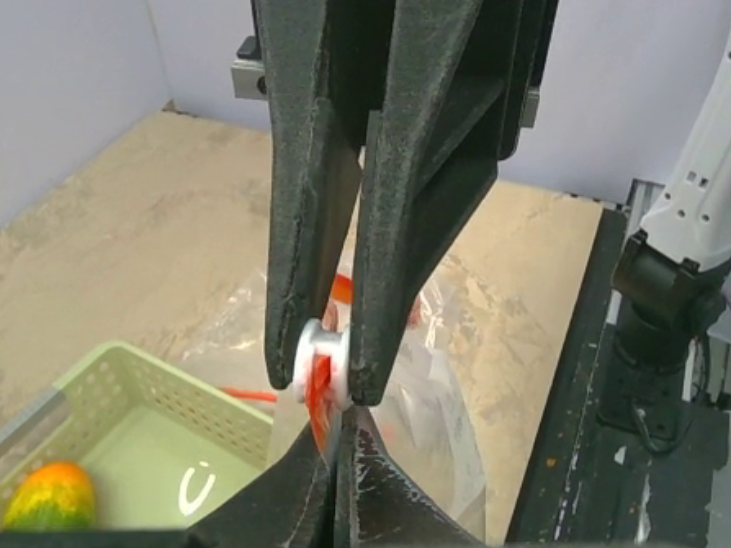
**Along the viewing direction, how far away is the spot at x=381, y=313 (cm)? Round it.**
Approx. 11 cm

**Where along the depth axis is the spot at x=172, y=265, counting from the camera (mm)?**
Approx. 750 mm

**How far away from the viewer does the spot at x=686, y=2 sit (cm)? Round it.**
Approx. 67 cm

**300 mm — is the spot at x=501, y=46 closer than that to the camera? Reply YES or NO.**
YES

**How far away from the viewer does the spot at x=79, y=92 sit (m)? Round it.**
Approx. 0.90 m

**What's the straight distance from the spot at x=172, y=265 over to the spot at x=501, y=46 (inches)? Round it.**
Approx. 26 in

